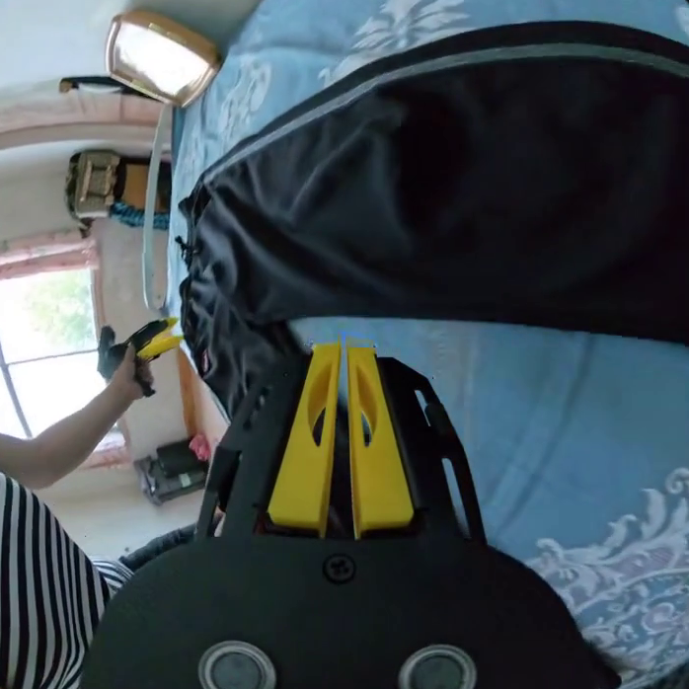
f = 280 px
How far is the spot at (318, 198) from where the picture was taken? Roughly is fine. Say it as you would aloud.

two hundred fifty-one millimetres

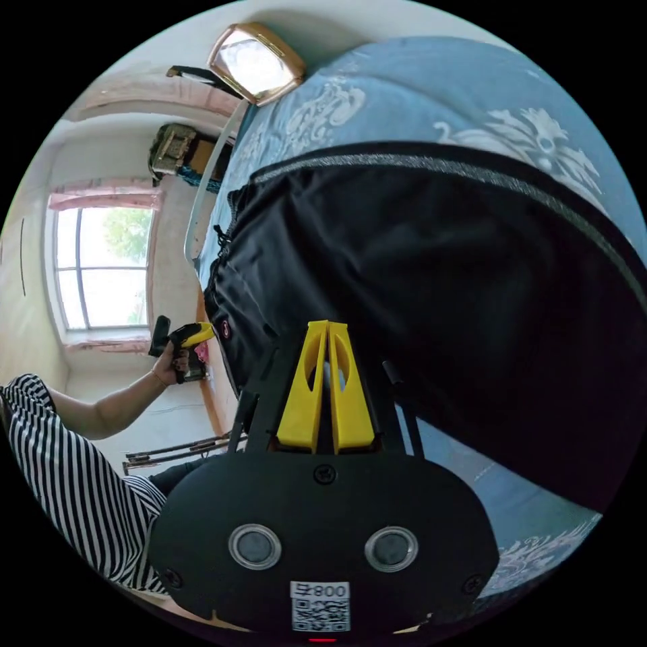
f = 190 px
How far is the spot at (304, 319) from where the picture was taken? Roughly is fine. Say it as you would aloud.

two hundred twenty-five millimetres

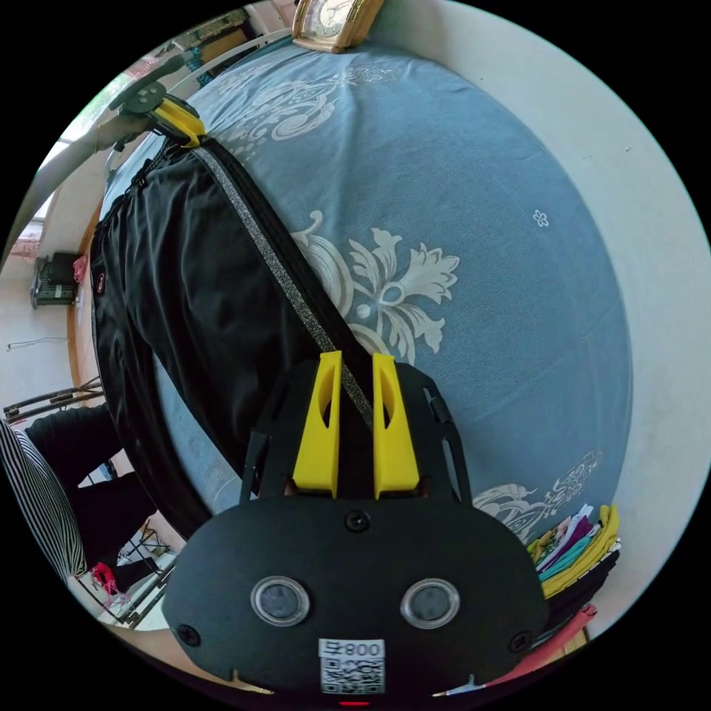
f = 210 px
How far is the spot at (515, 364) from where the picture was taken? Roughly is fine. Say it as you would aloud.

one hundred seventy-six millimetres

